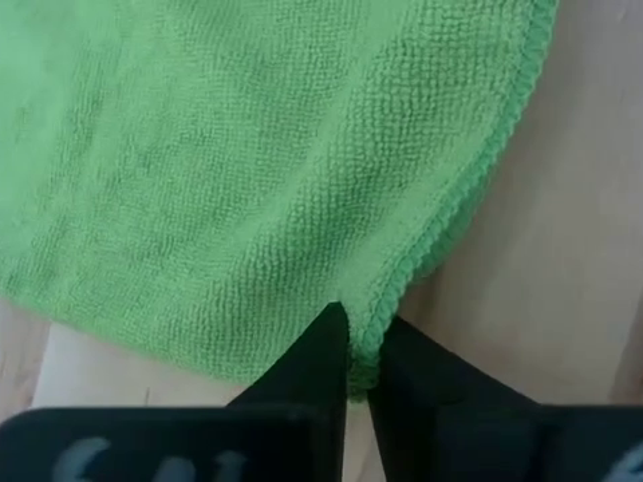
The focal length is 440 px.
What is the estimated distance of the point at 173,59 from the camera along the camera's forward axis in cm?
14.3

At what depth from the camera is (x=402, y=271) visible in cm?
9.7

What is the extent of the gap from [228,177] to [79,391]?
101 mm

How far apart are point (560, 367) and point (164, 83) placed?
0.144 meters

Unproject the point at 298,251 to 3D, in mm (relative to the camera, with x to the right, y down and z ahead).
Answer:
(-6, 3, 119)

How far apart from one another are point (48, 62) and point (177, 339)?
0.398ft

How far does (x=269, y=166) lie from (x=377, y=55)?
43 mm

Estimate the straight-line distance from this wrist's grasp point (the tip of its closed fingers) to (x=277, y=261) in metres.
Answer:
0.026

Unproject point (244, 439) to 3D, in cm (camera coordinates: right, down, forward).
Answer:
(-0.6, 1.6, 3.5)

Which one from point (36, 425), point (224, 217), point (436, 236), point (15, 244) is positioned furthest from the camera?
point (15, 244)

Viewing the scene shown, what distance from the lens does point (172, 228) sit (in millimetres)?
140

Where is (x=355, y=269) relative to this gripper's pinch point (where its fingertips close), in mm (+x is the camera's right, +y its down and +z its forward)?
(1, -13, 3)

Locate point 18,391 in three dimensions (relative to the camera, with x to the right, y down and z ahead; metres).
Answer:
(-0.124, 0.061, 0.171)

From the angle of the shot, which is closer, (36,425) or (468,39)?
(36,425)

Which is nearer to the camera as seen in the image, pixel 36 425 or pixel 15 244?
pixel 36 425

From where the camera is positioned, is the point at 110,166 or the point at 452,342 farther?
the point at 110,166

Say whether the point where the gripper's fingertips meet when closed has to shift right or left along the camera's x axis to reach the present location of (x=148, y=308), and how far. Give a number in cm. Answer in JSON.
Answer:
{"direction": "left", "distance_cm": 6.4}

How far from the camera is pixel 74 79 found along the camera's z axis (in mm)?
159

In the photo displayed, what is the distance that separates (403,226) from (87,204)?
0.114 metres

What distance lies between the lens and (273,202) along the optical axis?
0.409ft

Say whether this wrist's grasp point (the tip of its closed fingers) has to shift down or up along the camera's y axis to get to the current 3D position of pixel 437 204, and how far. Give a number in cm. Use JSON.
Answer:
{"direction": "up", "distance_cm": 2.9}

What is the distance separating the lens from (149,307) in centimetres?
13.9

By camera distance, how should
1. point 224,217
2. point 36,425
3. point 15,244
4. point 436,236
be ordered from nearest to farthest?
point 36,425 < point 436,236 < point 224,217 < point 15,244

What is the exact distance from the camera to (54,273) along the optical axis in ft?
0.512

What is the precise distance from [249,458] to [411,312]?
0.088 meters

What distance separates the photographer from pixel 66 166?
0.158 m

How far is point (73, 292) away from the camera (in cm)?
15.2
